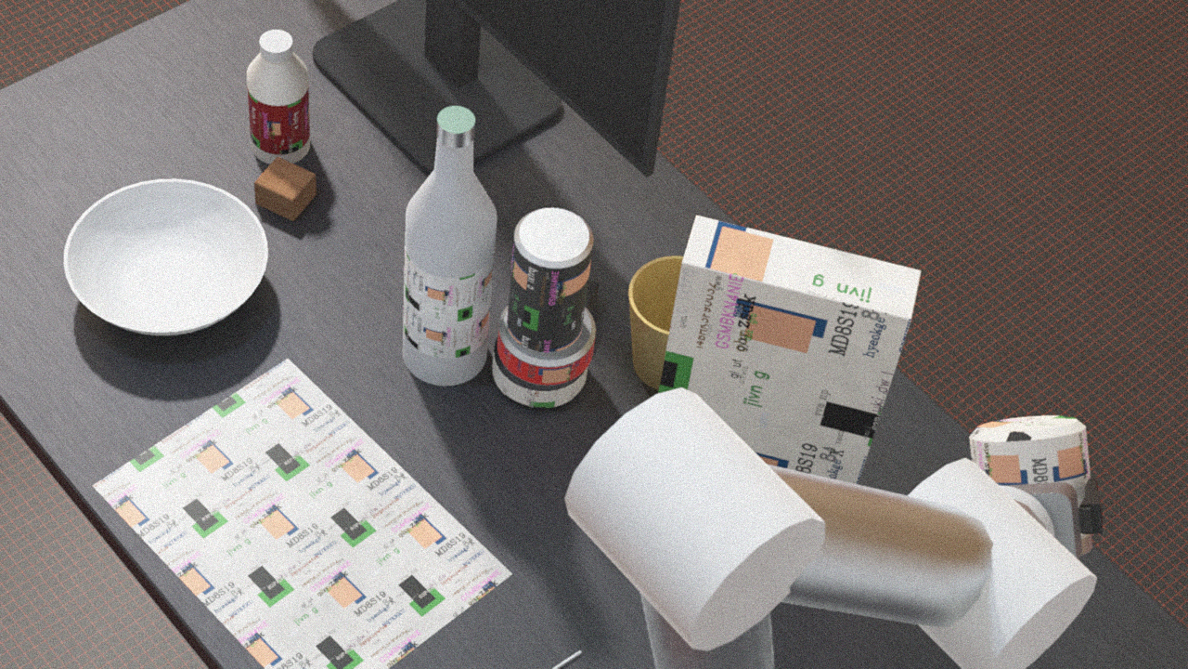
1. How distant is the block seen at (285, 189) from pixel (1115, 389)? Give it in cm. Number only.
130
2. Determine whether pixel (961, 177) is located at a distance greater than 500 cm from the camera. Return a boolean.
False
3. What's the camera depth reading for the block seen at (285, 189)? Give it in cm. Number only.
197
